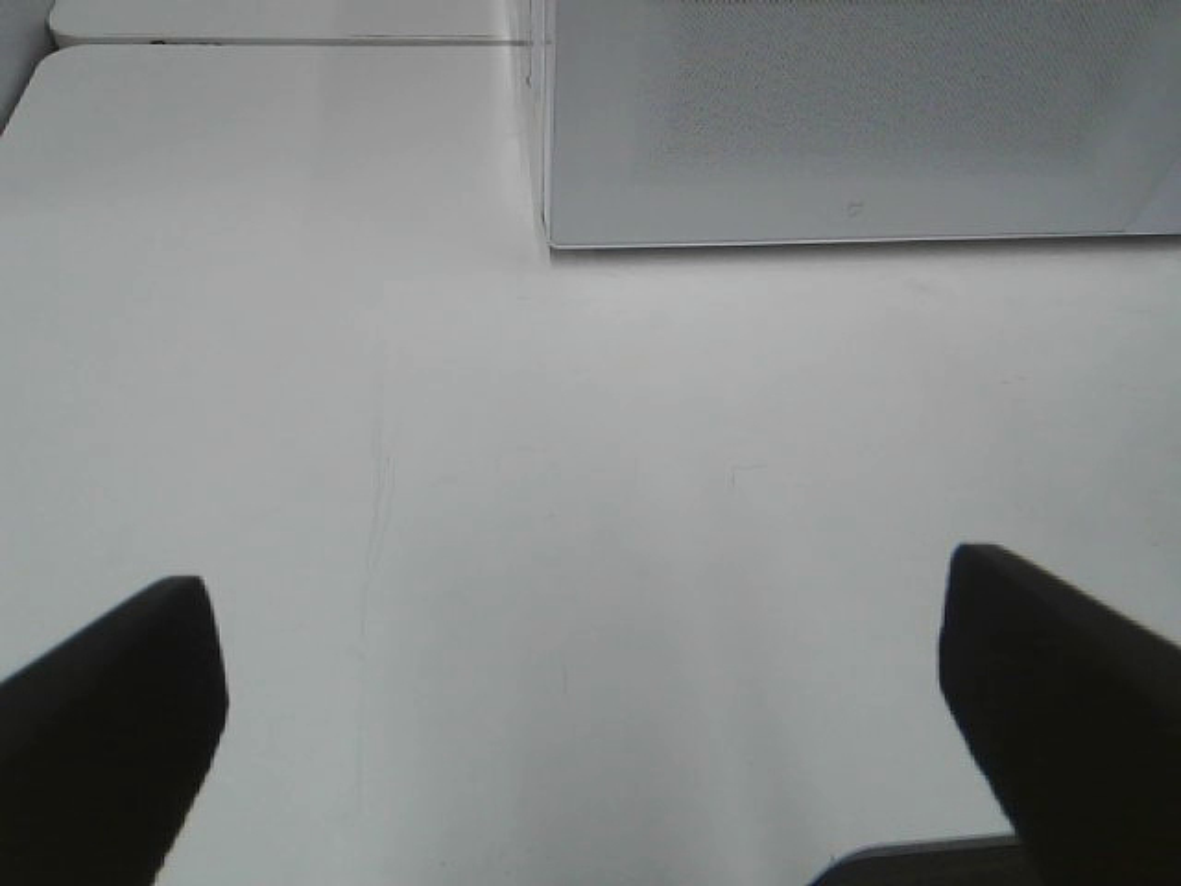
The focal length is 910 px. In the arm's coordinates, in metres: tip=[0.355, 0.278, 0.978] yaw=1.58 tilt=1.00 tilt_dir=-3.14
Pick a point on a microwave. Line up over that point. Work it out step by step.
Microwave: at (698, 120)
Going straight down, the gripper lands: below the image
Offset right in the image ≈ 0.061 m
Offset up in the image ≈ 0.346 m
Image right, in the arm's axes = (cos(yaw), sin(yaw)) = (cos(1.58), sin(1.58)) = (-0.009, 1.000)
Image up, in the arm's axes = (-sin(yaw), cos(yaw)) = (-1.000, -0.009)
Move = offset right × image right + offset up × image up = 0.061 × (-0.009, 1.000) + 0.346 × (-1.000, -0.009) = (-0.347, 0.058) m
Goal = tip + move = (0.355, 0.278) + (-0.347, 0.058) = (0.008, 0.336) m
Length of the move = √((-0.347)² + 0.058²) = 0.352 m
Lined up before the move (within 0.02 m)? 0.352 ≥ 0.02, so no
